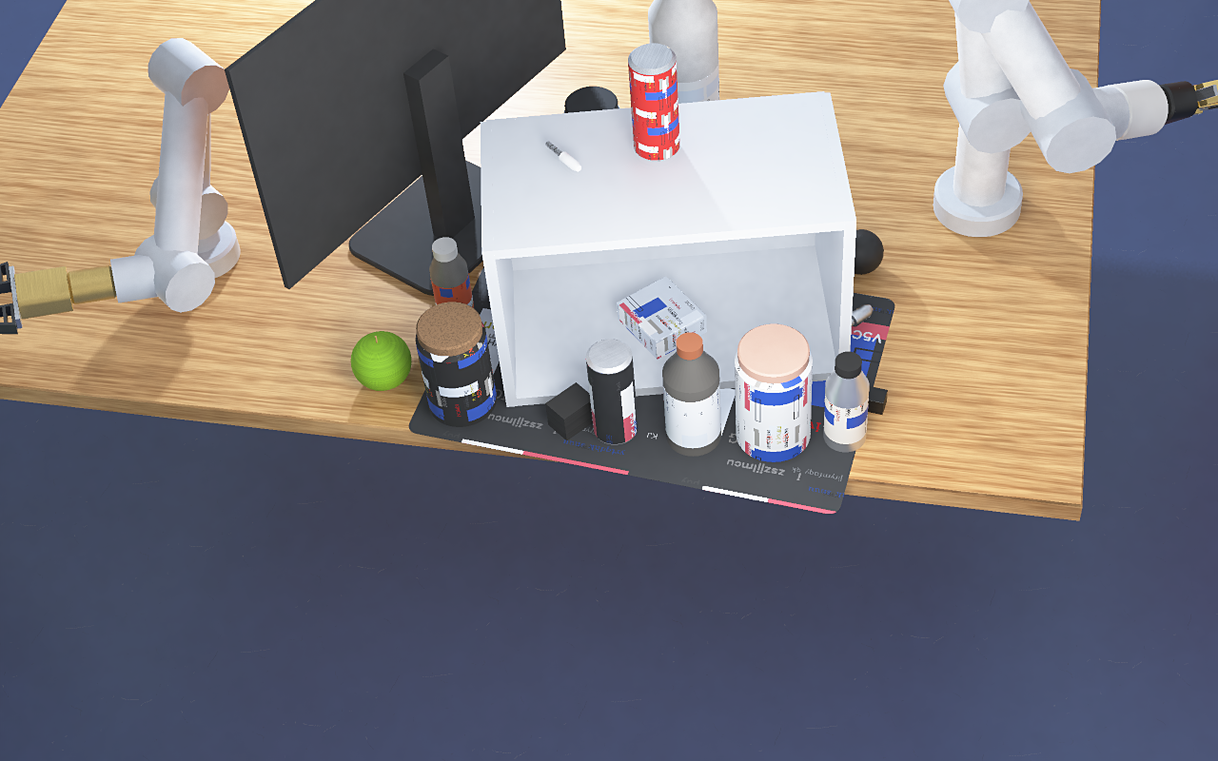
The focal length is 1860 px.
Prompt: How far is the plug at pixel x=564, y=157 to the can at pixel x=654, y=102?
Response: The Euclidean distance from the plug at pixel x=564, y=157 to the can at pixel x=654, y=102 measures 0.13 meters.

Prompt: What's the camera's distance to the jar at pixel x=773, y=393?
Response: The jar at pixel x=773, y=393 appears at a camera distance of 2.07 meters.

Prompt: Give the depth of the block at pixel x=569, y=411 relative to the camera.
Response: From where the picture was taken, the block at pixel x=569, y=411 is about 2.18 meters away.

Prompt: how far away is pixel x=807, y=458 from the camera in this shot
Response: Seen from the camera, pixel x=807, y=458 lies at a depth of 2.16 meters.

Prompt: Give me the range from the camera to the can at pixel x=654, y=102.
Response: Along the camera's viewing axis, the can at pixel x=654, y=102 is 2.06 meters out.

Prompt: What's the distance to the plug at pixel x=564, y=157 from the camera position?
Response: The plug at pixel x=564, y=157 appears at a camera distance of 2.13 meters.

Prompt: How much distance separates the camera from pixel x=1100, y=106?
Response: Pixel x=1100, y=106 is at a depth of 2.18 meters.

